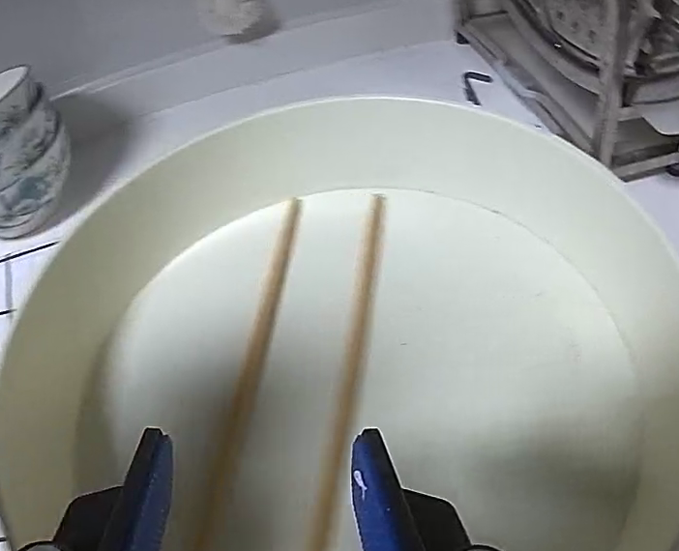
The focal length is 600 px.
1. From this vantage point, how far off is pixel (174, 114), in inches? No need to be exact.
19 in
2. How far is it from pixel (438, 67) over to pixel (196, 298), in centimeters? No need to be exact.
29 cm
